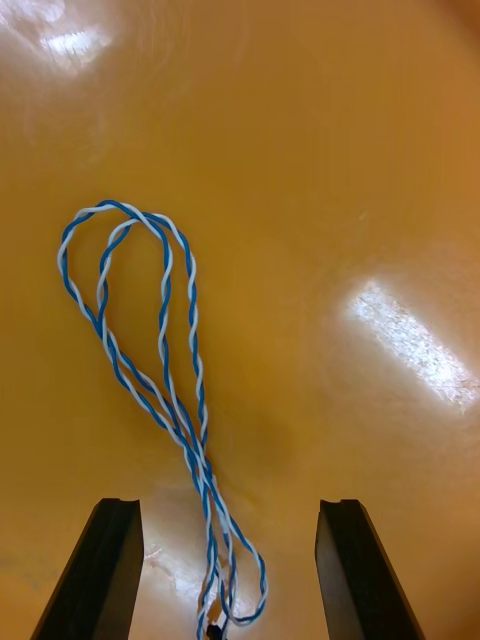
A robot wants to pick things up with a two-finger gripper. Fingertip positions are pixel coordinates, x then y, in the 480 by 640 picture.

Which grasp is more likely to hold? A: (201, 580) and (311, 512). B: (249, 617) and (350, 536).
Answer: A

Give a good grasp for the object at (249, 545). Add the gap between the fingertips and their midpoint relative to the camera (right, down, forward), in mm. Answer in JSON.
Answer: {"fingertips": [[219, 580], [291, 495]], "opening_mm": 40, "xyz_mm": [7, 71, 128]}

